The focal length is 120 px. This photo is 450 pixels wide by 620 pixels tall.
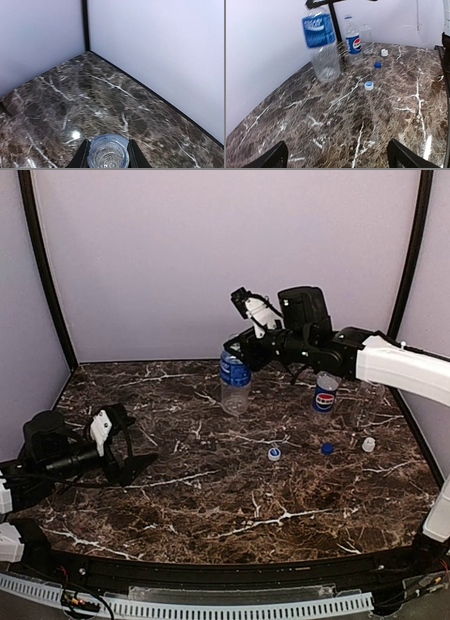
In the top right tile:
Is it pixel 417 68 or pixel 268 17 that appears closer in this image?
pixel 417 68

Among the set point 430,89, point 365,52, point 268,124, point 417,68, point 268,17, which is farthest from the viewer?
point 365,52

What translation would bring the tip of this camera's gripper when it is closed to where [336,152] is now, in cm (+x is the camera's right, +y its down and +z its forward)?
(0.0, 11.2, 16.6)

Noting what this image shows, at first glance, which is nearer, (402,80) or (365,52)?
(402,80)

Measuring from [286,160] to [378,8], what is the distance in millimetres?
843

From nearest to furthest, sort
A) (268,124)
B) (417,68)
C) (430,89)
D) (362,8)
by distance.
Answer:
(430,89)
(268,124)
(417,68)
(362,8)

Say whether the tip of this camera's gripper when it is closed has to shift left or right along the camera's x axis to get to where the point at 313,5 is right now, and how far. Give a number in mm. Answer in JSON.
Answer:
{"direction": "left", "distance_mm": 44}

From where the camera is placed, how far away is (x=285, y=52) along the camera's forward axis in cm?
60.1

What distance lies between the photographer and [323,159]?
0.820 feet

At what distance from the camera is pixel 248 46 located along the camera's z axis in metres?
0.432

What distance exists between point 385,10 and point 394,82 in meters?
0.516

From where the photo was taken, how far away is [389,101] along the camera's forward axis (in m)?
0.339

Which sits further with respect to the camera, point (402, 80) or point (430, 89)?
point (402, 80)

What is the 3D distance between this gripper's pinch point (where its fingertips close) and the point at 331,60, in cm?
21.3

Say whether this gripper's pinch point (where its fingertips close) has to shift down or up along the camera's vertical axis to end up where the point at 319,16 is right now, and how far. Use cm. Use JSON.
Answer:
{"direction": "up", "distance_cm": 18.5}

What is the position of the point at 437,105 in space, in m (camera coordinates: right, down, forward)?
(0.309, 0.064, 0.267)

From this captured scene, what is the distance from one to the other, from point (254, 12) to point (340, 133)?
2.029 ft

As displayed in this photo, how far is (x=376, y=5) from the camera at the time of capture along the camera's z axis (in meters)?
0.628

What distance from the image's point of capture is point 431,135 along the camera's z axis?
213mm

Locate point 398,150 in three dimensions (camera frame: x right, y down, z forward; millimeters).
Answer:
(47, 50, 72)

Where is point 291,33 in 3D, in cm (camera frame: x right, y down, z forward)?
(-24.4, -28.4, 60.3)

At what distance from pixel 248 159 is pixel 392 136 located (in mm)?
442

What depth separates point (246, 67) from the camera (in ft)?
1.451

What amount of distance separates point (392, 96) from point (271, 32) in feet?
1.987

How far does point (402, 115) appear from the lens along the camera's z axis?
0.943 feet

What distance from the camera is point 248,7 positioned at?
1.220ft

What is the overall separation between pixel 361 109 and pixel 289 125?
0.234 m
